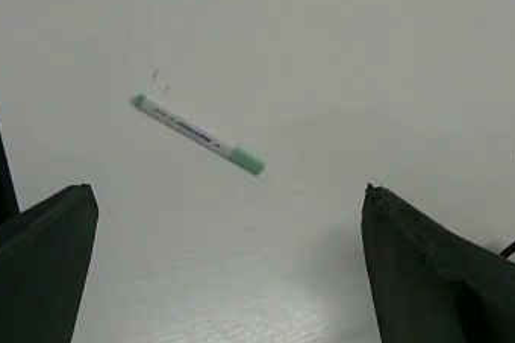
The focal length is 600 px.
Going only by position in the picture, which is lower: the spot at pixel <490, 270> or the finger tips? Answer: The spot at pixel <490, 270>.
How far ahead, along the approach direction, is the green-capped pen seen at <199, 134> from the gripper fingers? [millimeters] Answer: 238 mm.
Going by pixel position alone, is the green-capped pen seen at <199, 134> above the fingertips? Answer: Yes.
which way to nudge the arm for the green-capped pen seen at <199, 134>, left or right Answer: Left.
